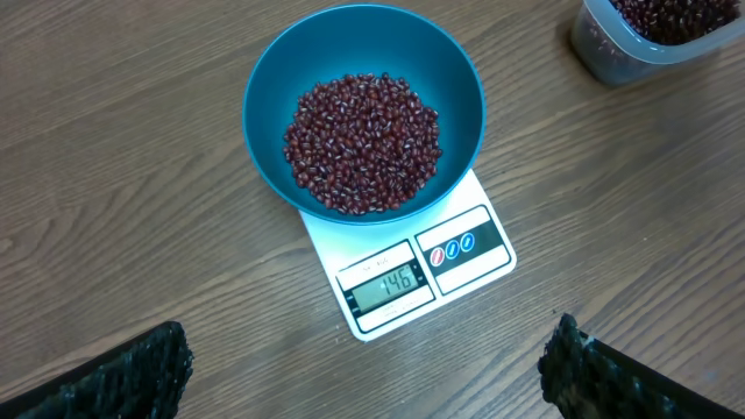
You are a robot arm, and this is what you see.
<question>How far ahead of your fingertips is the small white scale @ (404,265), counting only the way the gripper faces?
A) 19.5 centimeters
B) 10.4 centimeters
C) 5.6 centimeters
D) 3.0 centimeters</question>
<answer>A)</answer>
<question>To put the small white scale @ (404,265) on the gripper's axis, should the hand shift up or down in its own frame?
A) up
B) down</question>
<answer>B)</answer>
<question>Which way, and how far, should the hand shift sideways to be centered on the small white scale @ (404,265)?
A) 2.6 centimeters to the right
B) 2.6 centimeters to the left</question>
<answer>A)</answer>
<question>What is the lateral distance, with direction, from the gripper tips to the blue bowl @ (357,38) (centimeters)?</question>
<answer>1.3 centimeters to the left</answer>
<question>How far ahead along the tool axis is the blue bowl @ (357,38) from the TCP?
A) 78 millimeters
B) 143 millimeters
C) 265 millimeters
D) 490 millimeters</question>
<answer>C)</answer>
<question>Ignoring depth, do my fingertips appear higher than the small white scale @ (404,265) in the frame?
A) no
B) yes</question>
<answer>A)</answer>
